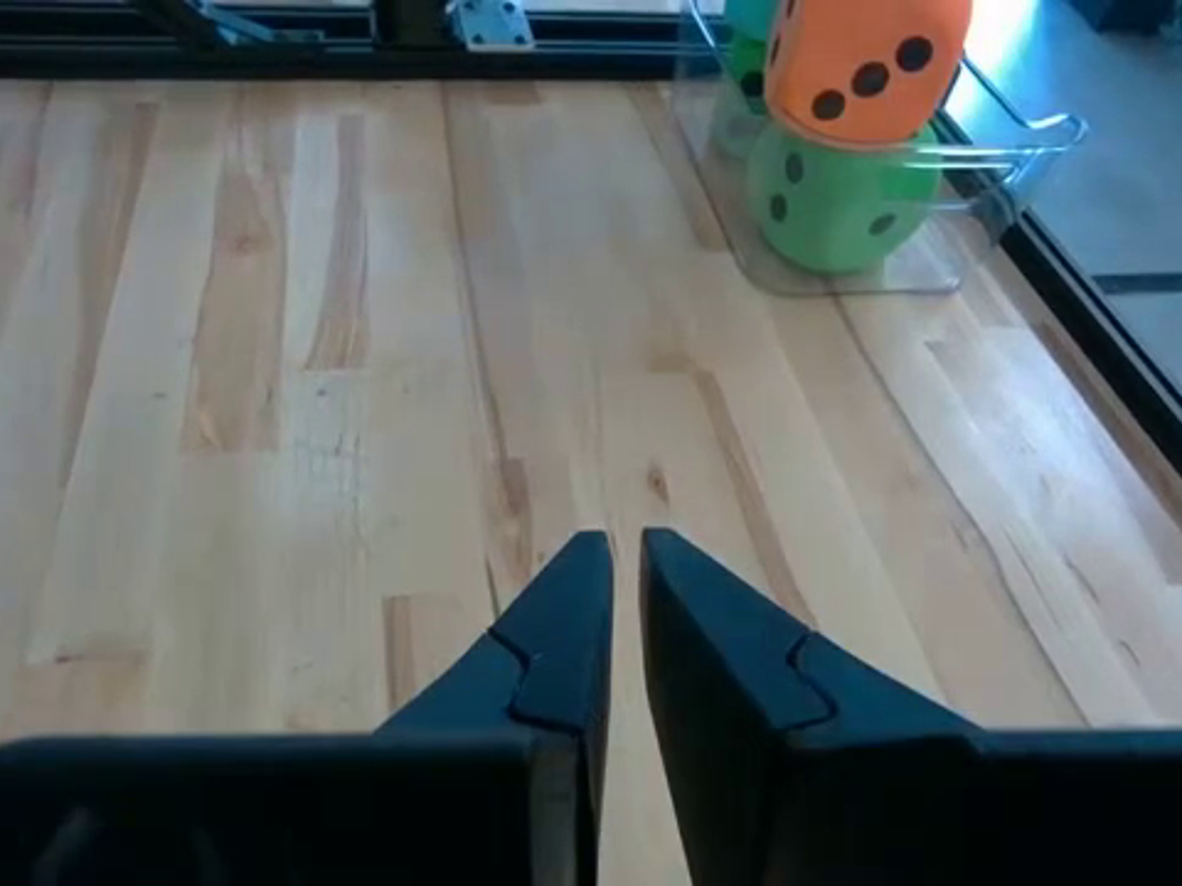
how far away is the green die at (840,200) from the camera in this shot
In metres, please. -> About 0.441 metres.
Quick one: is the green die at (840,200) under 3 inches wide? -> No.
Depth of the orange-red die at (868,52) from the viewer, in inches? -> About 15.1 inches.
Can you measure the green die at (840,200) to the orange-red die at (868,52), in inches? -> About 3.1 inches.
